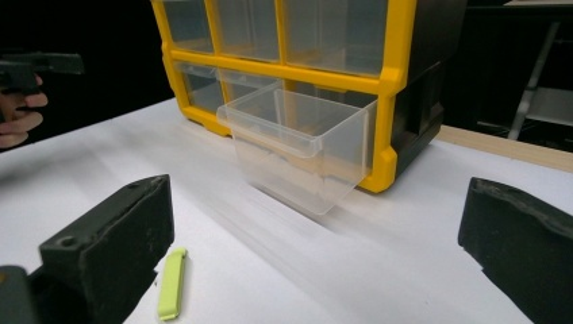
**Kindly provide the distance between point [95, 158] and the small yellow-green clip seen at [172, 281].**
roughly 30.7 cm

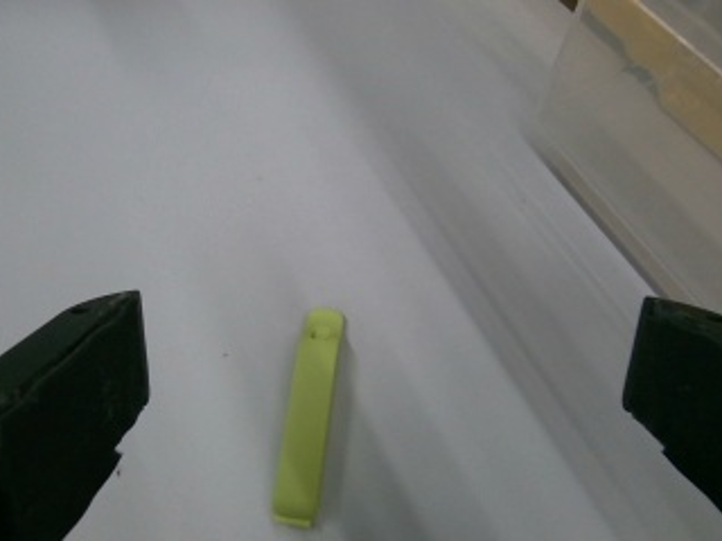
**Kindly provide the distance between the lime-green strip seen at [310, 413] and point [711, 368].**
roughly 10.9 cm

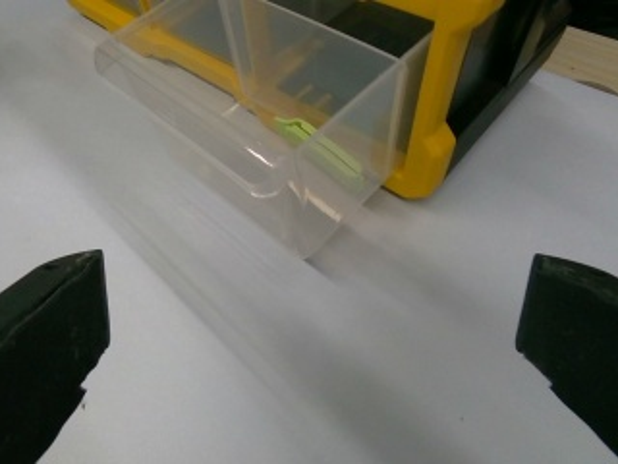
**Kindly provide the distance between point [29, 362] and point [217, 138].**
roughly 10.8 cm

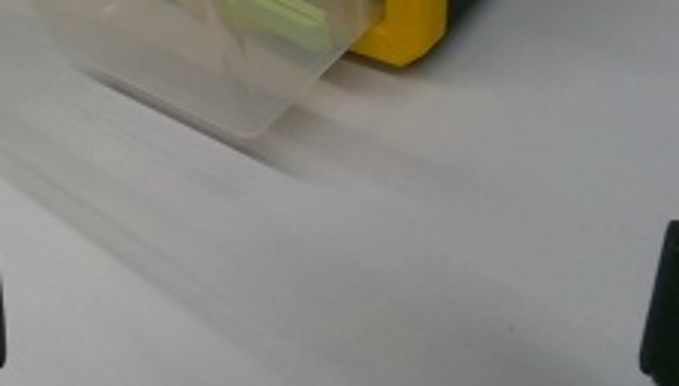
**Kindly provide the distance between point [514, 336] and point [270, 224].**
roughly 8.5 cm

